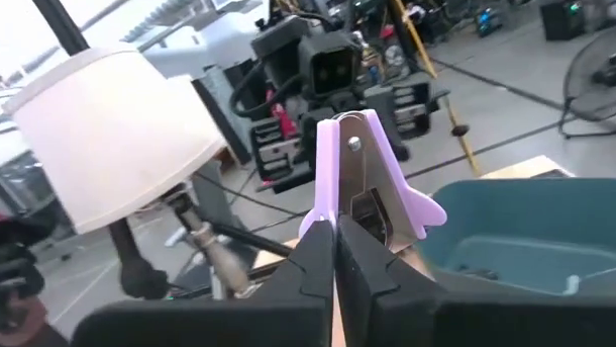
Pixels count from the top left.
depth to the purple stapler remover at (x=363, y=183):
11.5 centimeters
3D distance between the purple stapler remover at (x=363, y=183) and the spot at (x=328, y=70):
21.6 centimeters
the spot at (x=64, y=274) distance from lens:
457.1 centimeters
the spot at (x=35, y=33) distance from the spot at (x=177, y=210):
508.0 centimeters
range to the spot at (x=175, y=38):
526.4 centimeters
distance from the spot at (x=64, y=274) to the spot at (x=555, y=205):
579.8 centimeters
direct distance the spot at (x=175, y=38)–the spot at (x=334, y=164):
601.2 centimeters
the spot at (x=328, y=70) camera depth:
30.7 centimeters
